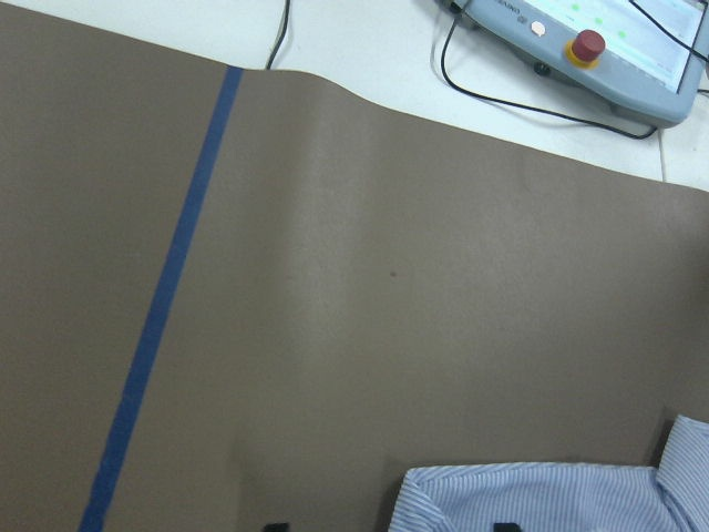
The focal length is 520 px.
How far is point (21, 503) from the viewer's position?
224 millimetres

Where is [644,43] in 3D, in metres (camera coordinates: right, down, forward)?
(0.303, -0.236, 0.538)

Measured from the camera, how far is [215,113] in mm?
315

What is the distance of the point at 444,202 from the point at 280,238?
10.7 centimetres

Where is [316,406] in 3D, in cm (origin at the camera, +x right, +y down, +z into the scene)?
(-2.0, 7.1, 26.5)

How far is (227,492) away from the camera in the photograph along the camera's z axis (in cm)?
24.2

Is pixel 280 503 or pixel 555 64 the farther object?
pixel 555 64

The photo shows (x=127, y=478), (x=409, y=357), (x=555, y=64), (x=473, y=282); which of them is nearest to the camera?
(x=127, y=478)

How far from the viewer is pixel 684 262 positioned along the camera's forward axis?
0.35 m

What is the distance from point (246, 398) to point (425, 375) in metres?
0.10

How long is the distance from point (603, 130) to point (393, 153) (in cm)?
30.5

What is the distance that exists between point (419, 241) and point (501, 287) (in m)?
0.06

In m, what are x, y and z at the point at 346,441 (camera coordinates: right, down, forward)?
(-0.004, 0.088, 0.262)

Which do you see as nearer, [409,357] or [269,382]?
[269,382]

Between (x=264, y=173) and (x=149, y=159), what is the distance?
65 mm

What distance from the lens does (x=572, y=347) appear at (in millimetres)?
308

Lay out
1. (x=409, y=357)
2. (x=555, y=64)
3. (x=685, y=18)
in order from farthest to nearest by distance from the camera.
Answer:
(x=685, y=18)
(x=555, y=64)
(x=409, y=357)

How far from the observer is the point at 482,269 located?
1.032 feet

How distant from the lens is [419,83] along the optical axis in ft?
1.62

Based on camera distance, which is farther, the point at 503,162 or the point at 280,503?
the point at 503,162

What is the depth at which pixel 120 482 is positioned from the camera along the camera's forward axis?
0.23 meters

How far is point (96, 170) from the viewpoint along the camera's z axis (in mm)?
286

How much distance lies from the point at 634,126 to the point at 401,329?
0.40 meters
